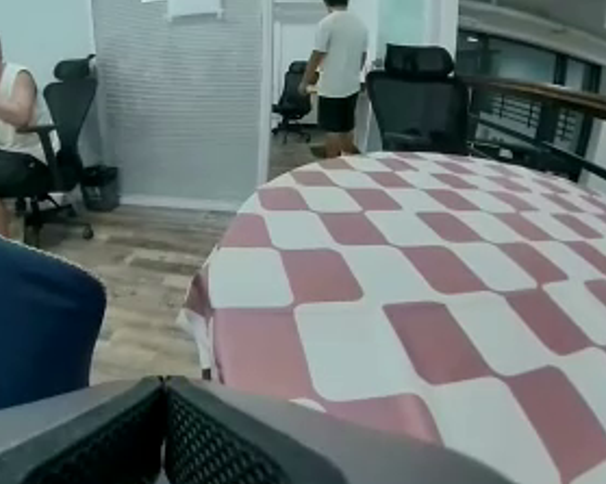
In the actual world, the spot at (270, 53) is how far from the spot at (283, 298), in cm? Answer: 186.5
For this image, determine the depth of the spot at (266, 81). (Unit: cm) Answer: 183.7
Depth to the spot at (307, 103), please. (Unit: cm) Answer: 427.5
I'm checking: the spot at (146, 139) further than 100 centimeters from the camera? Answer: yes
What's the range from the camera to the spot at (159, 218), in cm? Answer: 200.5
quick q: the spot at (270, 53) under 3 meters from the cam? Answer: yes
